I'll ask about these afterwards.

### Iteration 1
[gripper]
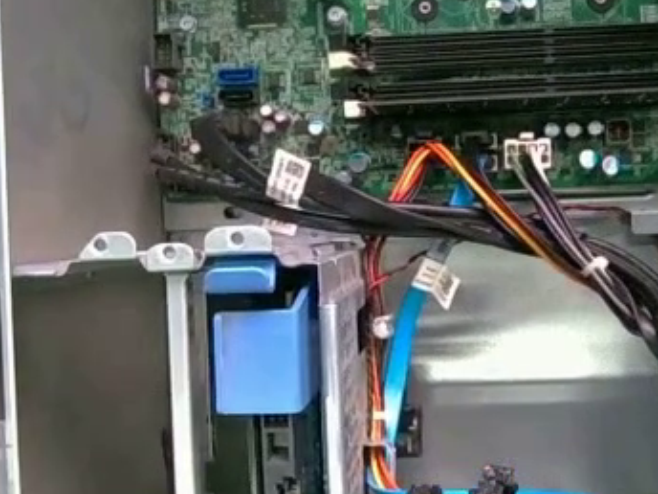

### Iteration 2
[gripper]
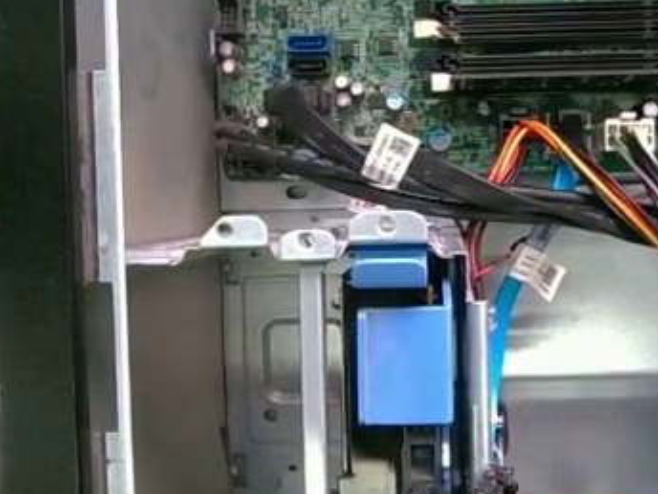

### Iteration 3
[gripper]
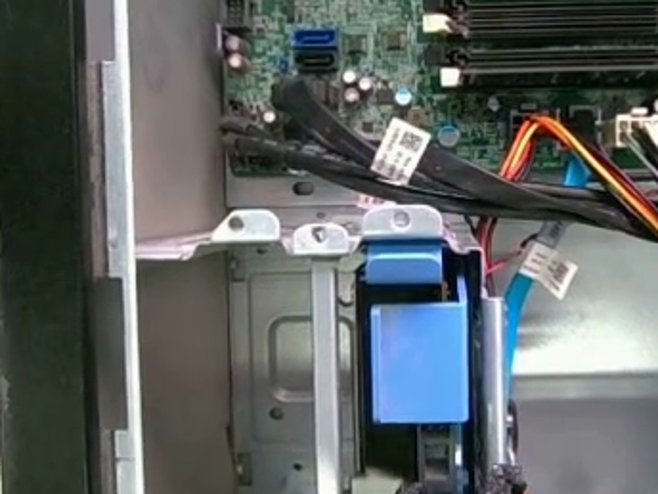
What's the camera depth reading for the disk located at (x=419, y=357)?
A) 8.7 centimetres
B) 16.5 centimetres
B
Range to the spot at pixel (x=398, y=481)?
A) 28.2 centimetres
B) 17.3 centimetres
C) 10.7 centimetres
B
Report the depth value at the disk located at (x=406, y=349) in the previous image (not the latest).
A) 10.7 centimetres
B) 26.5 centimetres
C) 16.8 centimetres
C
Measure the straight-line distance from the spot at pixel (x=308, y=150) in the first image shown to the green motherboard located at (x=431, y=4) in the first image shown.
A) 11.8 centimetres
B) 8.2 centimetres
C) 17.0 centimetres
B
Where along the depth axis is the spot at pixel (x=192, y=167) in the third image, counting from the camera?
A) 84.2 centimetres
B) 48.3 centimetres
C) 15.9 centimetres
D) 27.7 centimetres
D
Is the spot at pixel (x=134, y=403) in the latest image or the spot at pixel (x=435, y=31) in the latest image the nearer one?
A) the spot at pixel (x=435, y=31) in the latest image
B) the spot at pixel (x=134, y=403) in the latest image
B
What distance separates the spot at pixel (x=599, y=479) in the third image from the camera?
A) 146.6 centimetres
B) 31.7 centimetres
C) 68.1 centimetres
B
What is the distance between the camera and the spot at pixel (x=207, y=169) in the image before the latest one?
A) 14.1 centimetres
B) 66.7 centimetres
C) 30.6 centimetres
C
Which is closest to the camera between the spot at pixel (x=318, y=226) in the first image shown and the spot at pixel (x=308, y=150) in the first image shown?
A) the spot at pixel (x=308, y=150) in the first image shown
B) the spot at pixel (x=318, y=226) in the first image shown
B
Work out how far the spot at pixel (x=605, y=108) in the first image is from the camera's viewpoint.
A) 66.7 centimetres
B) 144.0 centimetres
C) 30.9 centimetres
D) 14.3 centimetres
C
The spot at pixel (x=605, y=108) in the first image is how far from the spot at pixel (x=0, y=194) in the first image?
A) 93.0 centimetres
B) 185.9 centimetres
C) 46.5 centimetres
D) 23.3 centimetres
D
